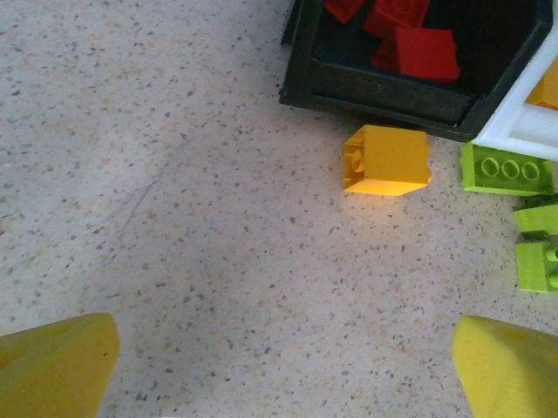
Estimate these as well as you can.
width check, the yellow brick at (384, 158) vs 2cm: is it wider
yep

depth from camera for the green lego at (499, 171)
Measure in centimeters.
22.4cm

